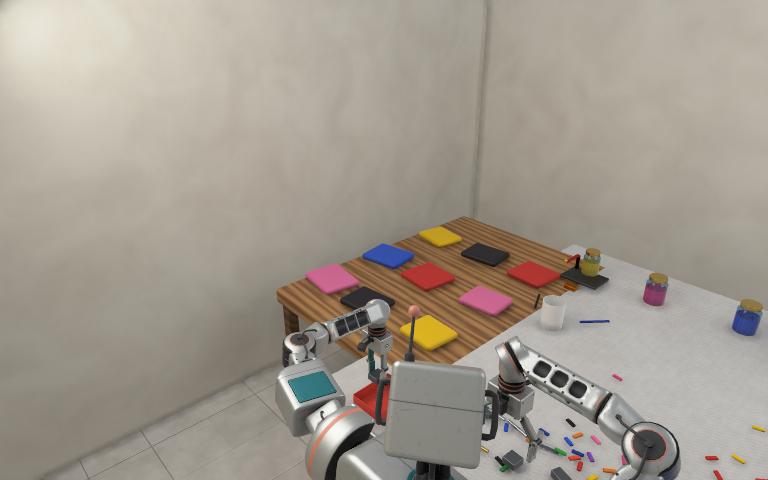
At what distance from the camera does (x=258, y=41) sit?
2.66 metres

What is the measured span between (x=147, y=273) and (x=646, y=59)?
288.9cm

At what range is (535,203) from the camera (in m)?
3.84

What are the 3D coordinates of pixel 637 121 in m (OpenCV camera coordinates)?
(1.473, -0.689, 3.152)

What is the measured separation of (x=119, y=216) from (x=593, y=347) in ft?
7.16

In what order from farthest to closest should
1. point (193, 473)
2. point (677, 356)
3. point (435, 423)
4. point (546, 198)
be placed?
point (546, 198)
point (193, 473)
point (677, 356)
point (435, 423)

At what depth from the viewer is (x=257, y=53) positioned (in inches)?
105.32

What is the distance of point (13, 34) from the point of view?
200.9 cm

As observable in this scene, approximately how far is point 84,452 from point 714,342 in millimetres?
3018

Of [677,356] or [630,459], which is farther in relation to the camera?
[677,356]

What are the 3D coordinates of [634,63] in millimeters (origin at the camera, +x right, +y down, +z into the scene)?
(1420, -1000, 3073)

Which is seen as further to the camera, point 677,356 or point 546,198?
point 546,198

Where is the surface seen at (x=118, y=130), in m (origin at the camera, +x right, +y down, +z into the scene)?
(-1.153, -0.476, 2.355)

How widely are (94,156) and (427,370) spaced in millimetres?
1980

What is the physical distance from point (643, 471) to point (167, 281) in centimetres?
235.4

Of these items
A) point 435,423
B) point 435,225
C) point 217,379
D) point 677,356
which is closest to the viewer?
point 435,423

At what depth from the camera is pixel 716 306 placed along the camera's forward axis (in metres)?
2.61

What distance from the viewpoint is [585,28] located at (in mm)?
3224

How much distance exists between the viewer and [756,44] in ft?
8.61

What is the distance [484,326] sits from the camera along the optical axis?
246.4 centimetres

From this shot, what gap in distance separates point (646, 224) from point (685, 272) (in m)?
0.35

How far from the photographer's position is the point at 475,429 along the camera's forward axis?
3.068 ft

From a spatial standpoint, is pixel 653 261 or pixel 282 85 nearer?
pixel 282 85
